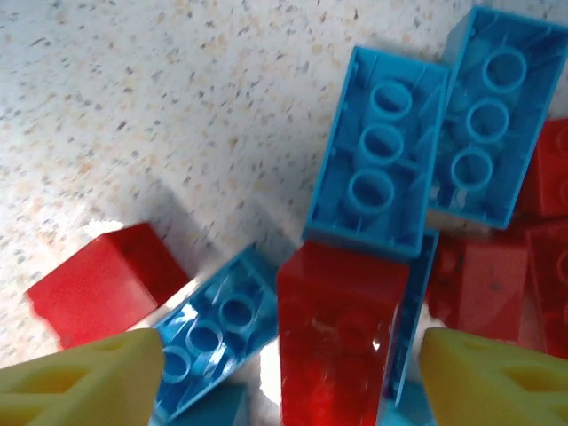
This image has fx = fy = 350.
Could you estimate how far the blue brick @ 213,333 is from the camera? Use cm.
roughly 12.6 cm
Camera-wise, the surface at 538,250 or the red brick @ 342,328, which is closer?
the red brick @ 342,328
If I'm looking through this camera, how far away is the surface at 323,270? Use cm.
roughly 9.3 cm
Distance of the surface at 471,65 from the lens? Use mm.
roughly 110 mm
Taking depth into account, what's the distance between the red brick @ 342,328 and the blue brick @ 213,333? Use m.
roughly 0.057 m
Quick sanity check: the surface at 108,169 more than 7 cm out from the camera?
yes
